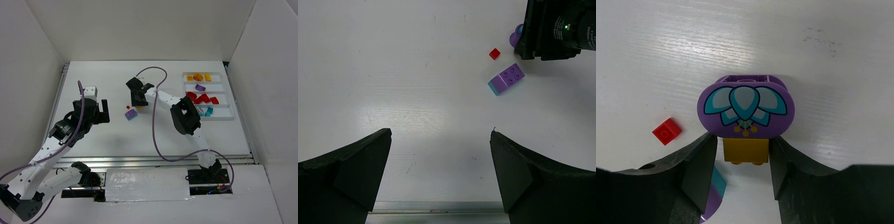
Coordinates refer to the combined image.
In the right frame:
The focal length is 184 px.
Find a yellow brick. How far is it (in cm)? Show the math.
Location: (746, 150)
Opposite edges: (723, 151), (768, 151)
Apparent span = 768 - 723 = 45 px
Actual span ≈ 3.1 cm
Distance from the camera = focal length · actual span / apparent span = 184 · 3.1 / 45 = 12.7 cm
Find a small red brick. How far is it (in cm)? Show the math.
Location: (666, 131)
Opposite edges: (658, 139), (677, 123)
Apparent span = √((677 - 658)² + (139 - 123)²) = 25 px
Actual span ≈ 2.0 cm
Distance from the camera = focal length · actual span / apparent span = 184 · 2.0 / 25 = 14.7 cm
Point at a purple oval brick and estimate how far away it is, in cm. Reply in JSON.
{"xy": [746, 109], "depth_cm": 11.3}
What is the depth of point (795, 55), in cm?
13.3
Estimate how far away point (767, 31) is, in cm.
12.9
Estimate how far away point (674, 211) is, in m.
0.070
